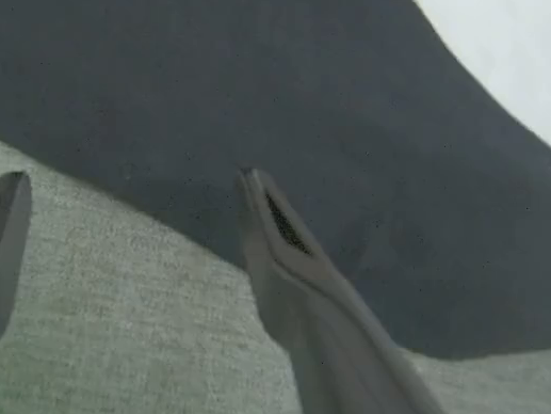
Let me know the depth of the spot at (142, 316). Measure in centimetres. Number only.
11.4
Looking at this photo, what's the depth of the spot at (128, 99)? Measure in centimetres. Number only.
12.2
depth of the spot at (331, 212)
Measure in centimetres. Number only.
14.2
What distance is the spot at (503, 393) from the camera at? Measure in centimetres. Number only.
15.2
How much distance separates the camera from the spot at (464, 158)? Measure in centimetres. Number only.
16.1
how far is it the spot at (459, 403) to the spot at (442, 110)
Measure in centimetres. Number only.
7.6
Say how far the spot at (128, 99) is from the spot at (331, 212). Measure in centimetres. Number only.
5.9
